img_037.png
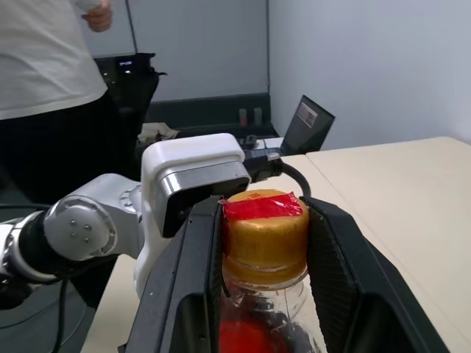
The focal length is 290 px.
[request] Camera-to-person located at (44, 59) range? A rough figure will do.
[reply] The depth is 681 millimeters.
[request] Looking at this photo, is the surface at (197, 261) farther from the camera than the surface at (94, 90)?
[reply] no
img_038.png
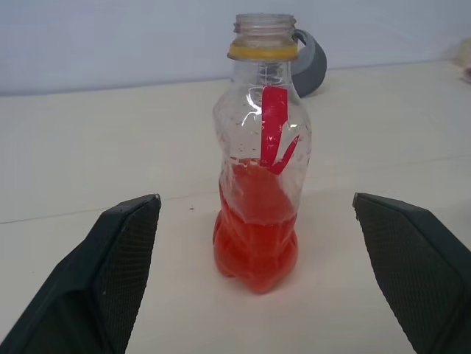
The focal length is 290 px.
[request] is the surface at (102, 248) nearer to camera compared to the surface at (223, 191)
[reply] yes
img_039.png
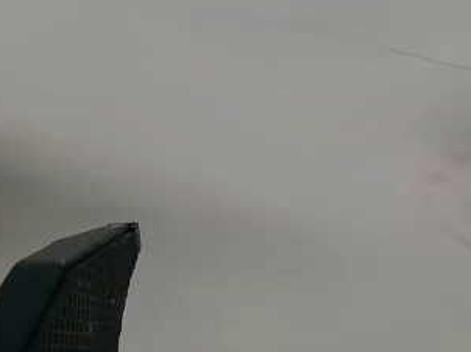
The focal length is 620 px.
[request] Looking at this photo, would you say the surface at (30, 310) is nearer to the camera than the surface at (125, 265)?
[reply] yes
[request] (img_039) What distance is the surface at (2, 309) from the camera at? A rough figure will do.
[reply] It's about 70 millimeters away.
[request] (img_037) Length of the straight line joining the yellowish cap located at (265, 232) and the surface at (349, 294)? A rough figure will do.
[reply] Best guess: 28 millimeters.
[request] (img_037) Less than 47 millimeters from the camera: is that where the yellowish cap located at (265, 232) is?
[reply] no
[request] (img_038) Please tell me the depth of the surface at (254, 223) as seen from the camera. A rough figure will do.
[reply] The depth is 166 millimeters.
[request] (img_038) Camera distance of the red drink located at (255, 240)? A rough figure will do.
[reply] Approximately 172 millimeters.
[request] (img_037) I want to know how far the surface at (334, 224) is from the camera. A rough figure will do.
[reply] Roughly 76 millimeters from the viewpoint.
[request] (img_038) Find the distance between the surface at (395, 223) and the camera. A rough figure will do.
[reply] It's about 78 millimeters away.
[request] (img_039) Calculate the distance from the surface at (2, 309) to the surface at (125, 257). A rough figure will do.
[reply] Somewhere around 29 millimeters.
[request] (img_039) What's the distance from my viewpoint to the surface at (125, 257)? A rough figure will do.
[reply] I'd estimate 98 millimeters.
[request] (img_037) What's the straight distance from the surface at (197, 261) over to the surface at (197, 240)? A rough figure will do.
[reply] 6 millimeters or so.
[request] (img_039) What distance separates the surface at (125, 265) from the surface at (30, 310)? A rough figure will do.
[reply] I'd say 29 millimeters.
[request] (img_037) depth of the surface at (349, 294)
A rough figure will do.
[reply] Maybe 62 millimeters.
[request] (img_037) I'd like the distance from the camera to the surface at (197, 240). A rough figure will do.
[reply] Depth: 71 millimeters.
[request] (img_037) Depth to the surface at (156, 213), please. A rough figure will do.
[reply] The surface at (156, 213) sits about 130 millimeters away.
